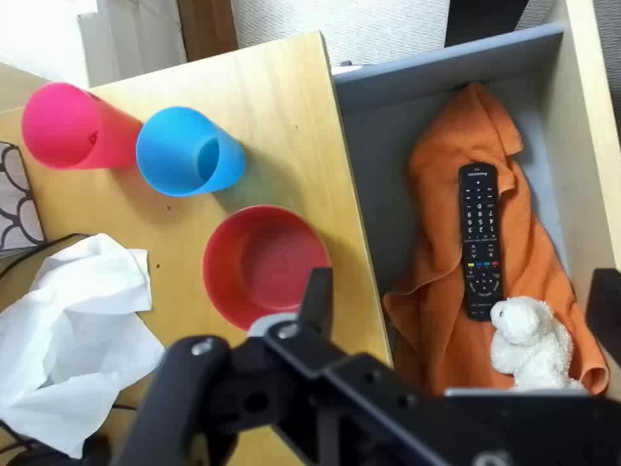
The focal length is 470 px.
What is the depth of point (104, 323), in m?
0.491
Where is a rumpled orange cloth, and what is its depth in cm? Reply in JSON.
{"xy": [436, 226], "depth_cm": 64.6}
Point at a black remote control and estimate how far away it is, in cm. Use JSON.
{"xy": [480, 239], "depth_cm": 64.5}
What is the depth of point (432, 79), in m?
0.601
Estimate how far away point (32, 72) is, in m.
0.708
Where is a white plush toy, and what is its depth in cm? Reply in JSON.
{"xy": [531, 345], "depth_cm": 58.9}
